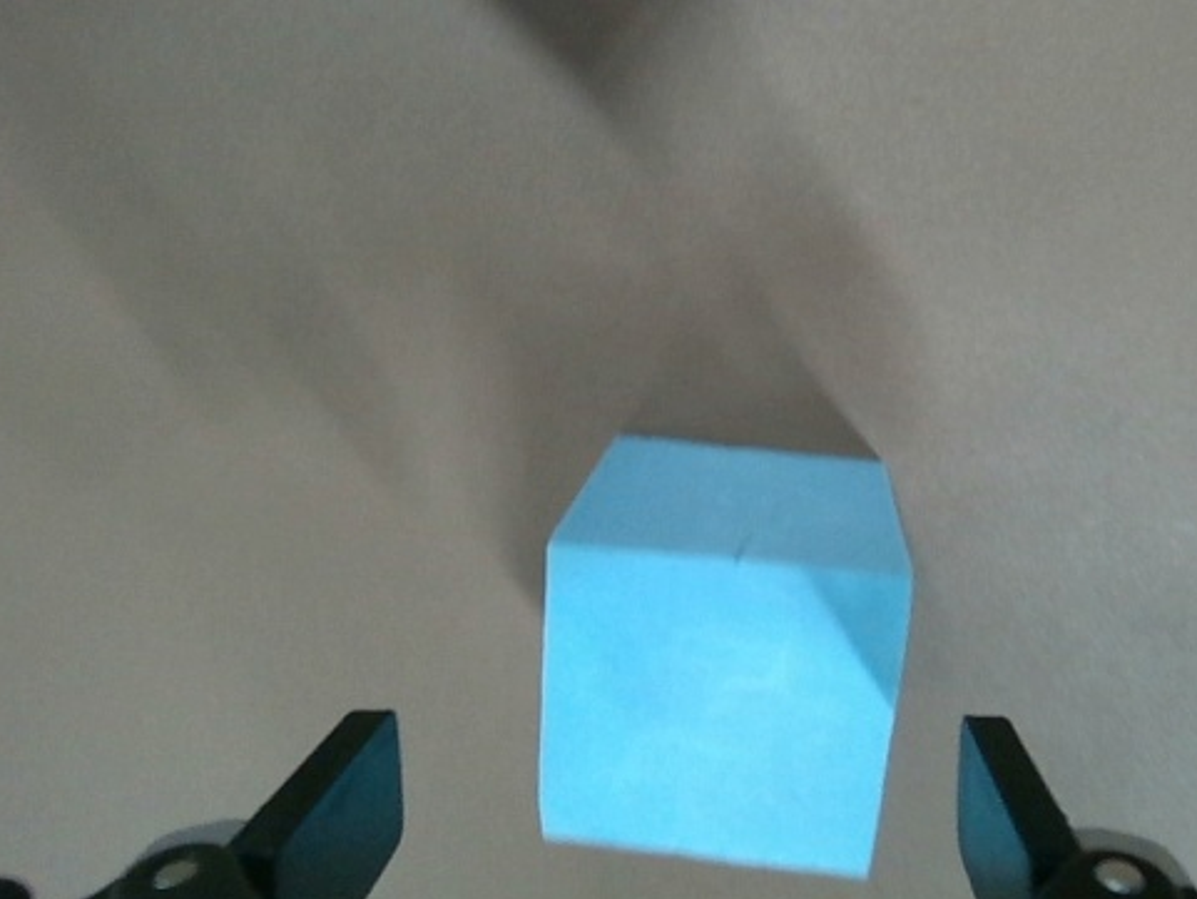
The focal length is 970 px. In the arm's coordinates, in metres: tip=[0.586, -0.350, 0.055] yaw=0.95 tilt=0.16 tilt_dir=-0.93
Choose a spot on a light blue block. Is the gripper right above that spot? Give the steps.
Light blue block: at (727, 593)
Spot straight below the gripper: (679, 768)
Offset right in the picture ~ 0.009 m
Offset up in the picture ~ 0.032 m
Picture right, in the arm's axes = (cos(yaw), sin(yaw)) = (cos(0.95), sin(0.95)) = (0.582, 0.813)
Picture up, in the arm's axes = (-sin(yaw), cos(yaw)) = (-0.813, 0.582)
Move = offset right * picture right + offset up * picture up = 0.009 * (0.582, 0.813) + 0.032 * (-0.813, 0.582) = (-0.021, 0.026) m
Goal = tip + move = (0.586, -0.350) + (-0.021, 0.026) = (0.565, -0.324) m
Length of the move = sqrt((-0.021)**2 + 0.026**2) = 0.033 m
Lined up (within 0.02 m)? 0.033 >= 0.02, so no
